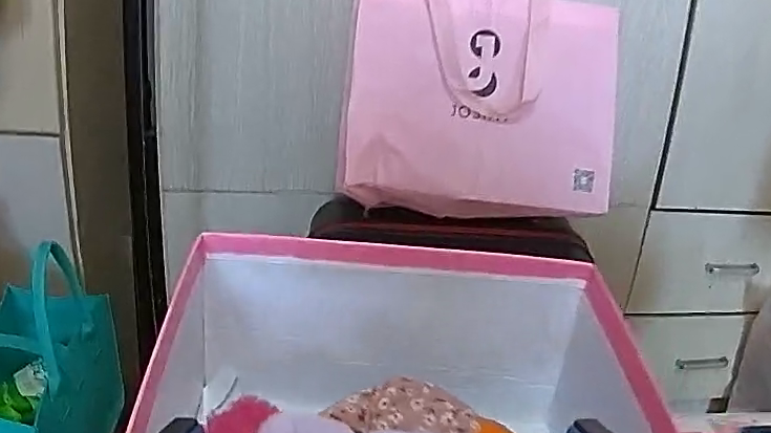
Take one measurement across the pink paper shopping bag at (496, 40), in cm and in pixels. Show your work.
Physical size ≈ 31.1 cm
Opposite edges: (355, 30), (617, 50)
Size in pixels = √((617 - 355)² + (50 - 30)²) = 263 px
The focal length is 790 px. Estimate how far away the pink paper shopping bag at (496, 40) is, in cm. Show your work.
Distance from the camera = focal length · physical size / size in pixels = 790 · 31.1 / 263 = 93.4 cm
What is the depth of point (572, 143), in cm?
89.0
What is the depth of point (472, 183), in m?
0.890
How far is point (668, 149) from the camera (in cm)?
106.7
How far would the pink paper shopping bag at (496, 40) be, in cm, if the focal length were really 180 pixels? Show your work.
Distance from the camera = focal length · physical size / size in pixels = 180 · 31.1 / 263 = 21.3 cm
